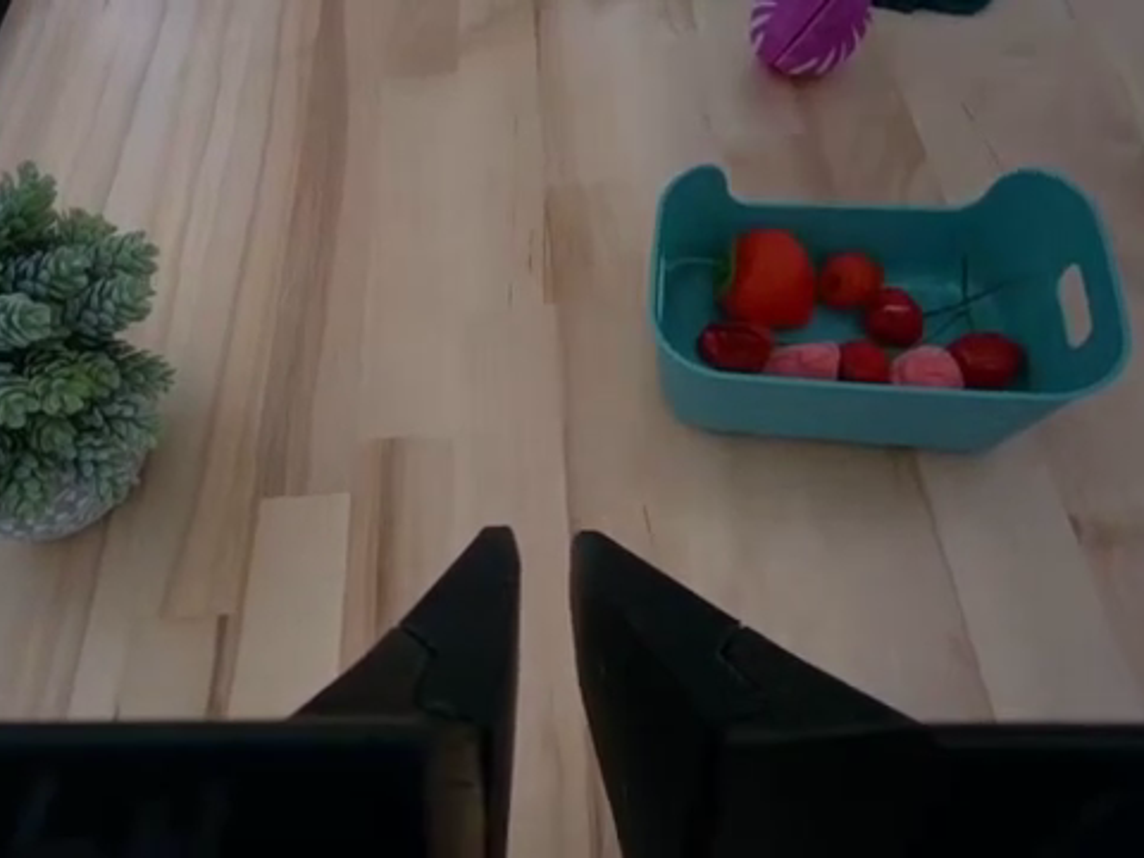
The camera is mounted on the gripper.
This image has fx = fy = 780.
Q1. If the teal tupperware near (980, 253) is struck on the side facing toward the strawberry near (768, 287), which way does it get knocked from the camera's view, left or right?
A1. Right.

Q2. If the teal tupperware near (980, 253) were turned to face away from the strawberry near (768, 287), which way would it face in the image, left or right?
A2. Right.

